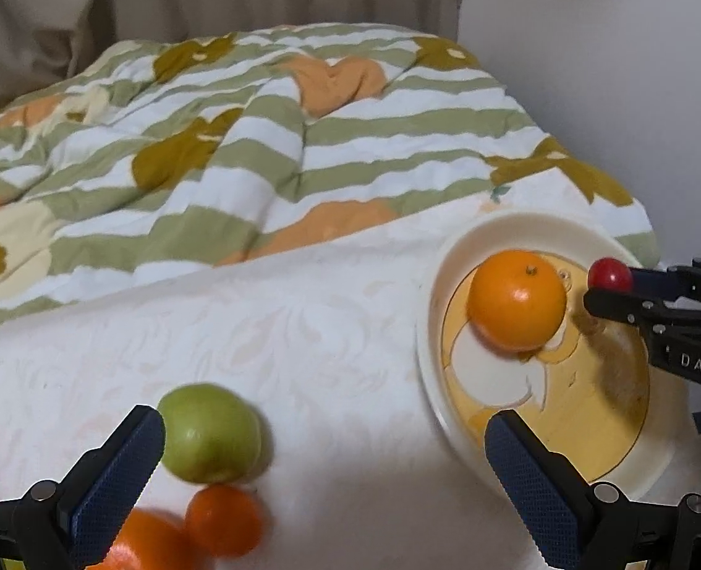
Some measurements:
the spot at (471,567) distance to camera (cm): 15
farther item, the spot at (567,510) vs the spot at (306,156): spot at (306,156)
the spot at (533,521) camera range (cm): 7
